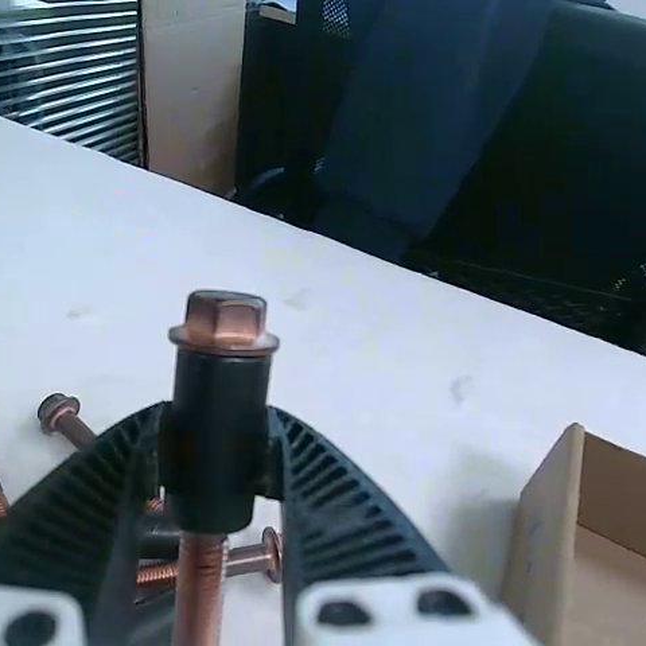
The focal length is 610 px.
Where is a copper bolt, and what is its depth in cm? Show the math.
Location: (58, 409)
Edge pixels: (44, 432), (77, 416)
Size in pixels = sqrt((77 - 44)^2 + (432 - 416)^2) = 37 px
Physical size: about 1.5 cm
Depth = focal length * physical size / size in pixels = 610 * 1.5 / 37 = 24.7 cm
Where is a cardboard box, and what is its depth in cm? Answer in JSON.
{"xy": [561, 606], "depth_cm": 17.9}
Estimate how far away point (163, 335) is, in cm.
32.7
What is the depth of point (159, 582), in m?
0.21
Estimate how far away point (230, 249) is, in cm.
42.4
